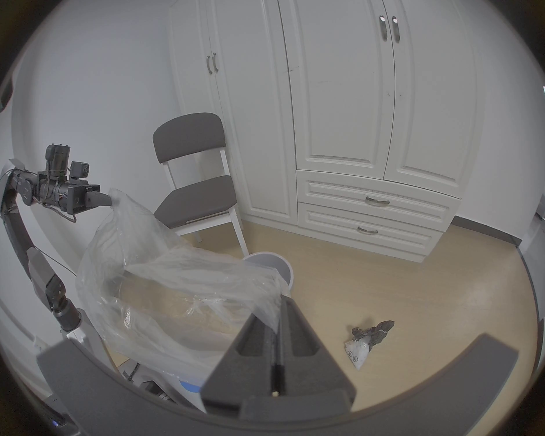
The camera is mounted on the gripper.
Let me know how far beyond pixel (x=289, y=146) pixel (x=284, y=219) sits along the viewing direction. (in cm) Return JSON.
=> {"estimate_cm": 29.7}
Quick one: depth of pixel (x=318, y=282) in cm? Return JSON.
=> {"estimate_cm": 69.3}
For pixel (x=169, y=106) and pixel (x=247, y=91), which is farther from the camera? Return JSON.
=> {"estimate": "pixel (x=169, y=106)"}
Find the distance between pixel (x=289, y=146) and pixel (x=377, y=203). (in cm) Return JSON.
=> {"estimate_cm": 48.1}
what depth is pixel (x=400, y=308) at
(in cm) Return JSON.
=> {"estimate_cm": 49.2}
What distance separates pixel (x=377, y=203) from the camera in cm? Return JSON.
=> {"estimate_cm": 60.1}
